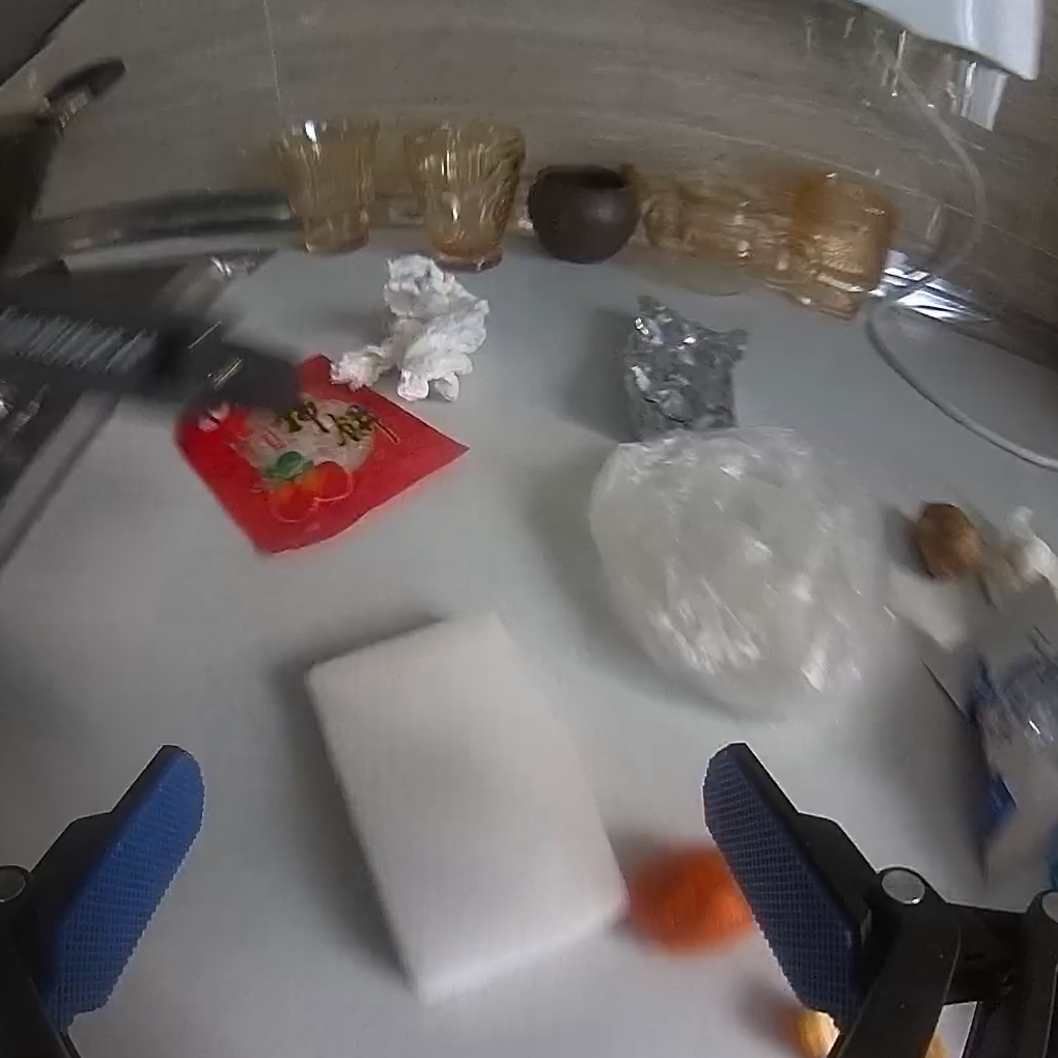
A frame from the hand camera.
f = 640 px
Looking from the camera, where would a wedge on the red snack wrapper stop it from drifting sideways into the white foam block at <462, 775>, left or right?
right
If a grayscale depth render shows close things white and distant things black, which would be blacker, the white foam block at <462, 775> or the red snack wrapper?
the red snack wrapper
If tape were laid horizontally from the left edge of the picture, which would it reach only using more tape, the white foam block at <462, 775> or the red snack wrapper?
the white foam block
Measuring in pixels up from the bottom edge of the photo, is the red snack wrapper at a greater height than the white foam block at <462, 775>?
yes
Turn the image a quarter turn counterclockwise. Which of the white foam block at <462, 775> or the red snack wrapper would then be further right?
the white foam block
